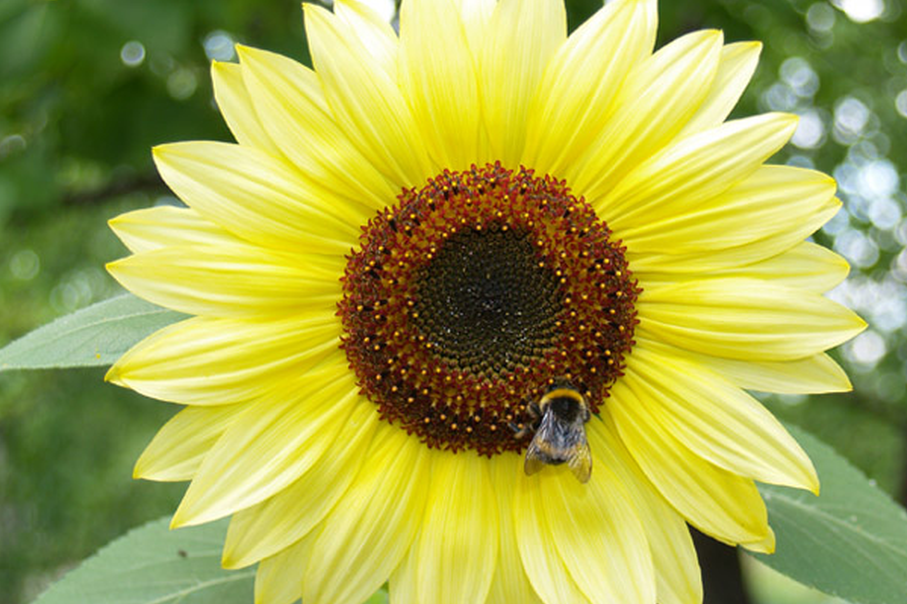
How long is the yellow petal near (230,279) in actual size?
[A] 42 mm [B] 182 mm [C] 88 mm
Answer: [A] 42 mm
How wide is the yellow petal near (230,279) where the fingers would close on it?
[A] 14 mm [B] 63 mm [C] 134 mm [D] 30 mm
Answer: [A] 14 mm
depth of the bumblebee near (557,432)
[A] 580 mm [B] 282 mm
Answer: [B] 282 mm
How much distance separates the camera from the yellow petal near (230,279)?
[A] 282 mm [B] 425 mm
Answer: [A] 282 mm
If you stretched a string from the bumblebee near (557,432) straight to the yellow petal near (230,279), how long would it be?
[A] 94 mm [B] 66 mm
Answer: [B] 66 mm
